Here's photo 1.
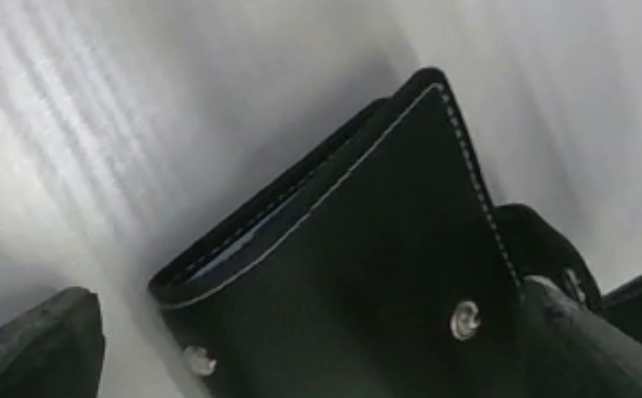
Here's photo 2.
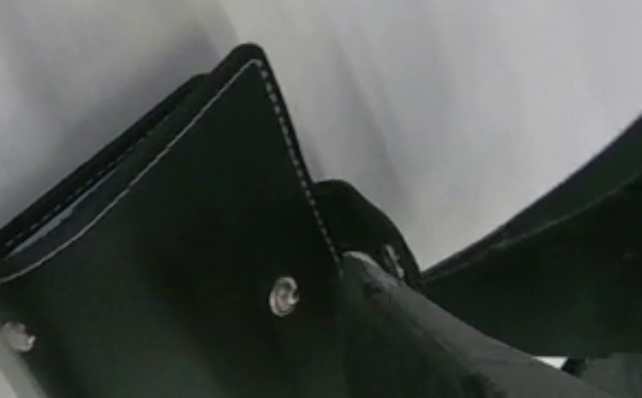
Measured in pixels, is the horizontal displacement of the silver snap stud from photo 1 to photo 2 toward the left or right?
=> left
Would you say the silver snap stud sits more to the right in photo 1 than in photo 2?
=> yes
